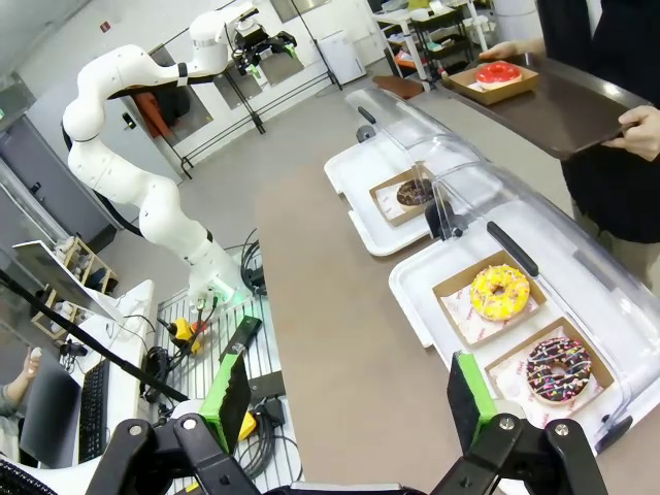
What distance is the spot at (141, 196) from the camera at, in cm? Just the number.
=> 86.8
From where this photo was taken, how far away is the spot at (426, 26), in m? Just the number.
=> 2.537
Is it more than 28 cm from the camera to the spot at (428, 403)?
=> yes
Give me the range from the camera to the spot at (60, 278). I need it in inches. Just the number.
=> 34.7
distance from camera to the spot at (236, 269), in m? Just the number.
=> 1.109
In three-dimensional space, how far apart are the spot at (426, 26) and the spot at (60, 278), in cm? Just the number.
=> 295.6
